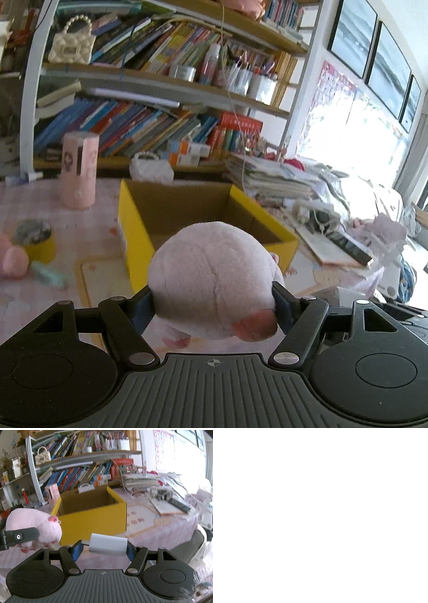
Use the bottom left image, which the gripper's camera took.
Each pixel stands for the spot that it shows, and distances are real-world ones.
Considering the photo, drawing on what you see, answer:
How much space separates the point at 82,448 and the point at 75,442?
0.257 feet

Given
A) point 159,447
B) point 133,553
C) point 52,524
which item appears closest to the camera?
point 133,553

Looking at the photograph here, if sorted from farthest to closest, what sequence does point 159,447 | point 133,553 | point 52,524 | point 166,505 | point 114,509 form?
point 159,447 > point 166,505 > point 114,509 > point 52,524 > point 133,553

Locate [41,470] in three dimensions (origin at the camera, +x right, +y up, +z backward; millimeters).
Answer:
(-615, 481, -780)

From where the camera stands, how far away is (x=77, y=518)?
0.279 meters

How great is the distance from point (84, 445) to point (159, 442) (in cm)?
108.9

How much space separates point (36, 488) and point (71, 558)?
31.46 inches

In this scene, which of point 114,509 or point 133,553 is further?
point 114,509

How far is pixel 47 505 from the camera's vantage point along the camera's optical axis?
0.687m

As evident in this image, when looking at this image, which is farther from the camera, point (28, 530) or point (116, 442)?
point (116, 442)

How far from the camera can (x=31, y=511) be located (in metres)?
0.129

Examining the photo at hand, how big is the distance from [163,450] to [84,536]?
155.6cm

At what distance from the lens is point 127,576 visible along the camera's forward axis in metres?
0.051

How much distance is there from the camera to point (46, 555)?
6.8 centimetres

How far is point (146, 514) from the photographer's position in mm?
435

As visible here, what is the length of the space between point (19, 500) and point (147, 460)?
159.1 centimetres

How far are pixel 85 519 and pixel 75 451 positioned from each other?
68.0cm

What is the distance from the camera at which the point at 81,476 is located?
778 millimetres

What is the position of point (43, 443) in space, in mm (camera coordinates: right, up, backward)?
(-460, 580, -498)

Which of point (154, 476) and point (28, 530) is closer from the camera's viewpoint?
point (28, 530)

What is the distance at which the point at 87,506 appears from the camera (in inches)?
19.43

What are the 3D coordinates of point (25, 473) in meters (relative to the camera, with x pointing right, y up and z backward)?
(-0.670, 0.393, -0.605)

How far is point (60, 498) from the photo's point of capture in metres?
0.425
